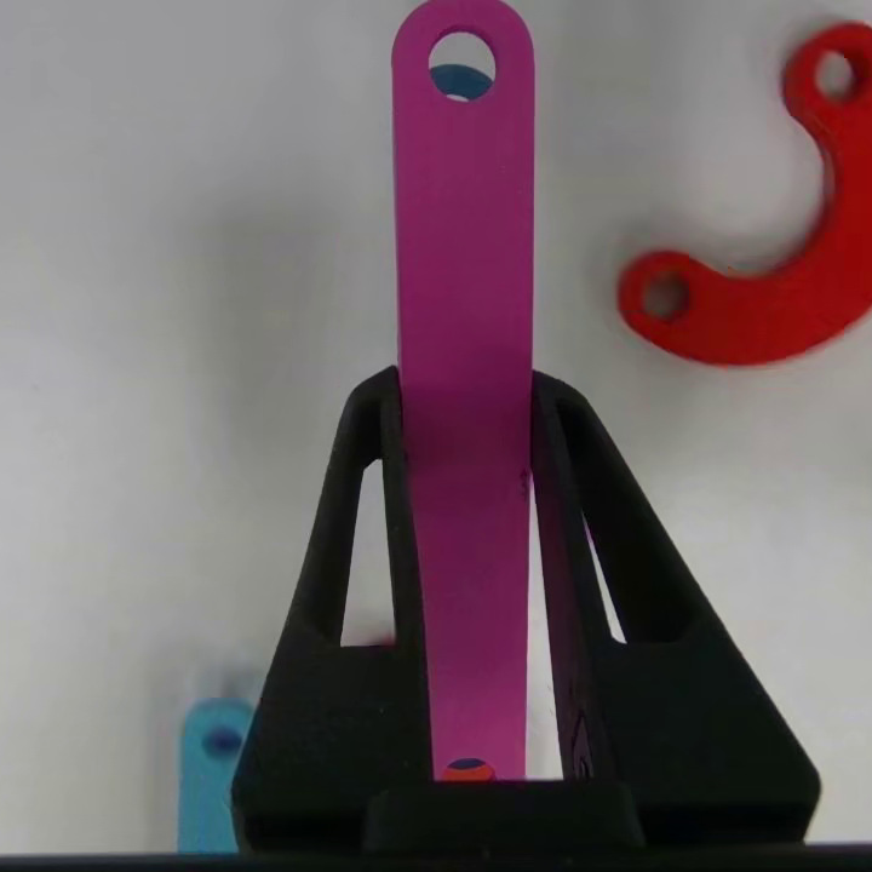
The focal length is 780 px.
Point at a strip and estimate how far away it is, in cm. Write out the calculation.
Location: (464, 242)
Edge pixels: (401, 391), (532, 391)
Span in pixels = 532 - 401 = 131 px
Real span ~ 2.0 cm
Distance = focal length * real span / span in pixels = 780 * 2.0 / 131 = 11.9 cm
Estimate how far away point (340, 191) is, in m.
0.16
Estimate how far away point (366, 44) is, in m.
0.15
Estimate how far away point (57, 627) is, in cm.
18.3
